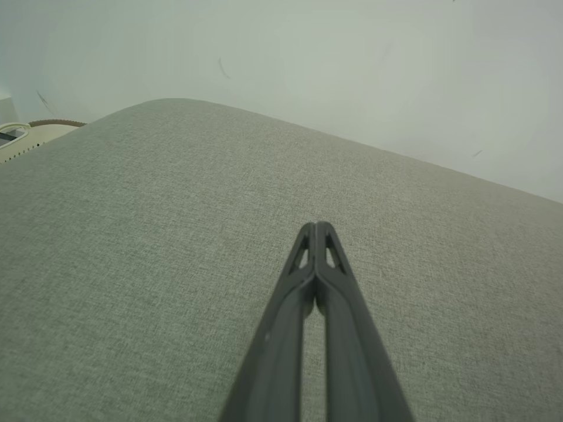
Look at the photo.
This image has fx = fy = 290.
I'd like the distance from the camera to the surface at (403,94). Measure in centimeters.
52.1 centimeters
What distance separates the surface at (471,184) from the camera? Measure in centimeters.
35.9 centimeters
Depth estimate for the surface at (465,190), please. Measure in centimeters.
33.9 centimeters
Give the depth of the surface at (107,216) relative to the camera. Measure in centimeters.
22.4 centimeters
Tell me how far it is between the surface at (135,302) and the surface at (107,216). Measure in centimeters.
8.1 centimeters
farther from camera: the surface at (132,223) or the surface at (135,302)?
the surface at (132,223)
